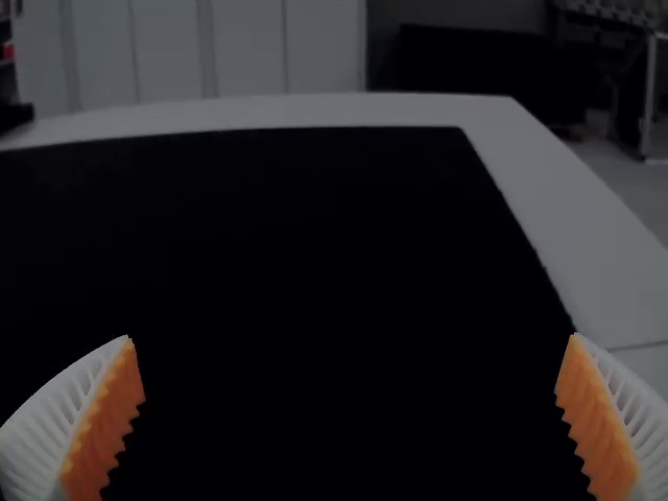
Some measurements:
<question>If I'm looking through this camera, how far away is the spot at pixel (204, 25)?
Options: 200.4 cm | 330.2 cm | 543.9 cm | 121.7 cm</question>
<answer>330.2 cm</answer>
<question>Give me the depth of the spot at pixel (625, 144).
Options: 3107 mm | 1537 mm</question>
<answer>3107 mm</answer>
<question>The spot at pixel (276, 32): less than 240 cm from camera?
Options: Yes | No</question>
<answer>No</answer>
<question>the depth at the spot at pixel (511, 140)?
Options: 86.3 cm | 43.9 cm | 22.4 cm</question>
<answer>86.3 cm</answer>
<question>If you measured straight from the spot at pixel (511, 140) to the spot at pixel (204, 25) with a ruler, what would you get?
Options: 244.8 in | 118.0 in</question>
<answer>118.0 in</answer>
